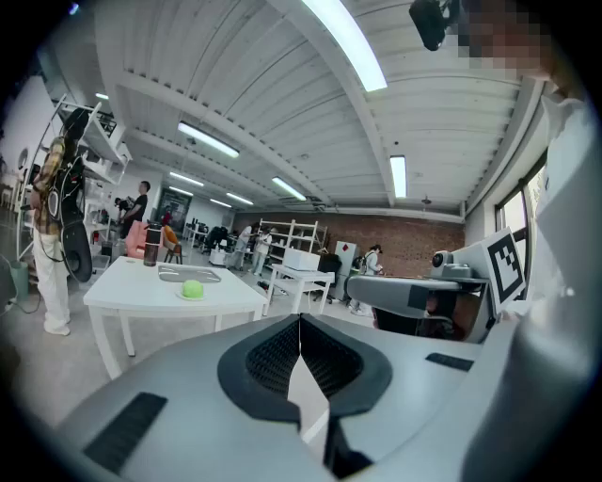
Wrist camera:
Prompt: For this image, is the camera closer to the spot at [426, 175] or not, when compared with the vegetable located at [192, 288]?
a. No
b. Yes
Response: a

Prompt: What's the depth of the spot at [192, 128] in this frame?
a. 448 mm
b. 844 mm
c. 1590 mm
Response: c

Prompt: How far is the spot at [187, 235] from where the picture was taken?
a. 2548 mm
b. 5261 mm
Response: b

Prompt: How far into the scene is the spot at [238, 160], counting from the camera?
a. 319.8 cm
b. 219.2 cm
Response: a

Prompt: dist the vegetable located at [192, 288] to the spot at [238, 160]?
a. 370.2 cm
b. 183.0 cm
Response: a

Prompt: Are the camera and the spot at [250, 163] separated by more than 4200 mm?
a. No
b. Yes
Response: a

